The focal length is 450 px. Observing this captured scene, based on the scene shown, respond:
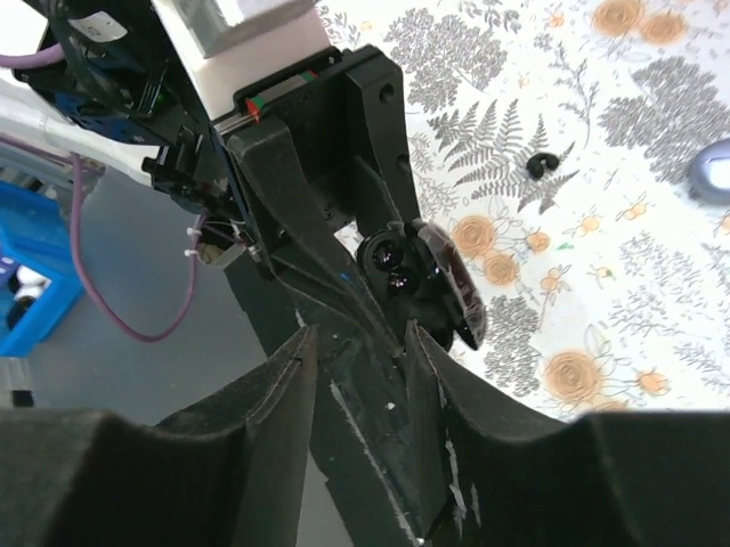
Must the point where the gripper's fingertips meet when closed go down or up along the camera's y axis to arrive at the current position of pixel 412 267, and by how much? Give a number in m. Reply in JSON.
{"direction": "up", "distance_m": 0.024}

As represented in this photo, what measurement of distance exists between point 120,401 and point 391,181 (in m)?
0.529

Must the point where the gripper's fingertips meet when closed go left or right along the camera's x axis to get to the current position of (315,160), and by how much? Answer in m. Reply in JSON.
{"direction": "left", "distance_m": 0.021}

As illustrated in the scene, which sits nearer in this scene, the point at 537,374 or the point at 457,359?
the point at 537,374

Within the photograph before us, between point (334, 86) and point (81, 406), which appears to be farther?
point (81, 406)

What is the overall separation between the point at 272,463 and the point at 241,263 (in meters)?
0.470

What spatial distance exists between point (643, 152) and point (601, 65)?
9.4 cm

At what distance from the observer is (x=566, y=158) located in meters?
0.393

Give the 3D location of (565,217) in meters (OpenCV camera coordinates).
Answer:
(0.171, -0.053, 0.382)

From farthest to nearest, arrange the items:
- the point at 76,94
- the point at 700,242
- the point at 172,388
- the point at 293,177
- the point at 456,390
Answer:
the point at 172,388 → the point at 700,242 → the point at 76,94 → the point at 293,177 → the point at 456,390

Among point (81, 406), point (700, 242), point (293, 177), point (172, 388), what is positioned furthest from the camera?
point (81, 406)

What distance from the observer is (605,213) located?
37.0 centimetres

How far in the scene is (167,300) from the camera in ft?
1.869

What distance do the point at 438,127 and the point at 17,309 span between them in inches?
24.88

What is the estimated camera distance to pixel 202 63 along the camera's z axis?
15.3 cm

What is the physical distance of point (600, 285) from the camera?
14.12 inches

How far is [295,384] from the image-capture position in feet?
0.343

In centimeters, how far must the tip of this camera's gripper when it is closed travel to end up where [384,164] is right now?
8.4

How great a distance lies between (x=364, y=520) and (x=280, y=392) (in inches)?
14.41

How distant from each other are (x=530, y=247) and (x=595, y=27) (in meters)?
0.216

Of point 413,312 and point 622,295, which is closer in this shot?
point 413,312

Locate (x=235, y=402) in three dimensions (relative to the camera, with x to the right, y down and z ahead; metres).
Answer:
(-0.024, 0.023, 0.083)

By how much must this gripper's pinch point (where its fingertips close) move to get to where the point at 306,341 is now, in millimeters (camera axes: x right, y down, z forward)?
(-15, -1, -22)

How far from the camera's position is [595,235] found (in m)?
0.369

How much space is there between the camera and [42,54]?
9.79 inches

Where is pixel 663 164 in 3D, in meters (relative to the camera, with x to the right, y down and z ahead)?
(0.241, -0.092, 0.358)

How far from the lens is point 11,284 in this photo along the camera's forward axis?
691 mm
